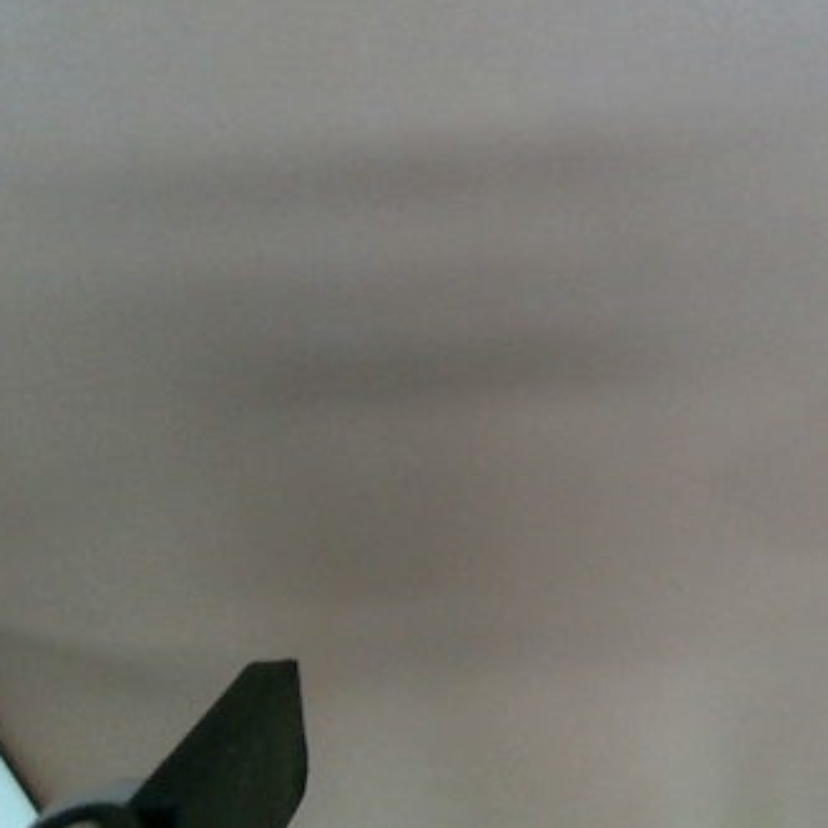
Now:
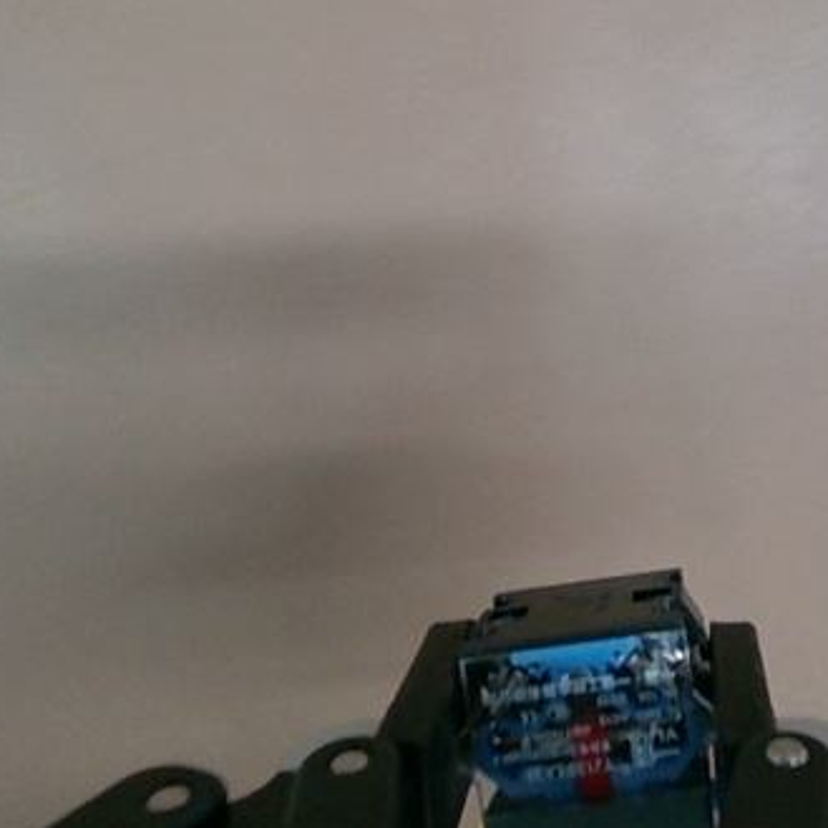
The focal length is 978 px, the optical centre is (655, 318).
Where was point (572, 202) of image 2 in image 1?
out of view
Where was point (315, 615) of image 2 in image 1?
[210, 127]
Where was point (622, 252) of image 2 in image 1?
out of view
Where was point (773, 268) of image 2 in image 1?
out of view
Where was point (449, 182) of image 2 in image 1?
out of view
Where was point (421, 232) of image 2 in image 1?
out of view
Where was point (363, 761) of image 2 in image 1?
on the gripper
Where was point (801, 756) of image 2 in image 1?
on the gripper
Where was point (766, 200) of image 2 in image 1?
out of view
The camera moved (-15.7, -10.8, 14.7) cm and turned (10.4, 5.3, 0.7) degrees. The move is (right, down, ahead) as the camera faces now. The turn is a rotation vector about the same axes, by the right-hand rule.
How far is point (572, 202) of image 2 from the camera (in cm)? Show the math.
In image 1: out of view, so can't triangulate
Depth ≈ 32.6 cm
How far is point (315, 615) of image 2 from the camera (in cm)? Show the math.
In image 1: (210, 127)
Lens distortion: small
With the camera's turn undone = (210, 127) rotated by (-10.4, -5.3, -0.7) degrees = (104, 308)
Parallax in y = 308 - 615 = -307 px
Pixels from centre = 308 - 318 = -10 px
Depth = (focal length · move down - pixels from centre · move ahead) / parallax = (978 · (-10.8) - (-10) · 14.7) / (-307) = (-10562.4 - (-147)) / (-307) = -10415.4 / (-307) = 33.9 cm
